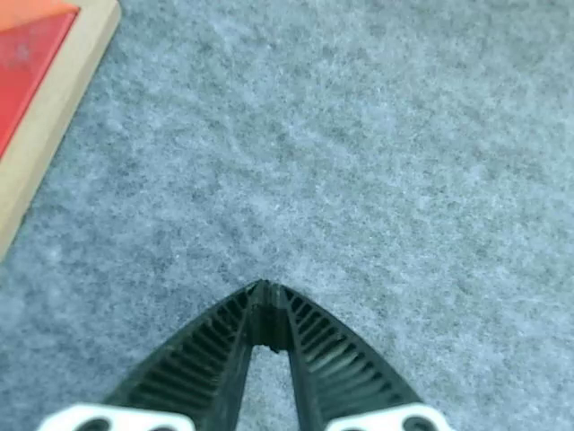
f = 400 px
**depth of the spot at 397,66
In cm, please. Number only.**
17.5

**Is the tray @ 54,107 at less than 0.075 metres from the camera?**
no

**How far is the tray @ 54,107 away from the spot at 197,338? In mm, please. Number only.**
93

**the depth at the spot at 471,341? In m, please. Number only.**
0.152

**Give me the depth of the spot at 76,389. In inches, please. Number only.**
4.8

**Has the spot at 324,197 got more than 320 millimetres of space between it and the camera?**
no

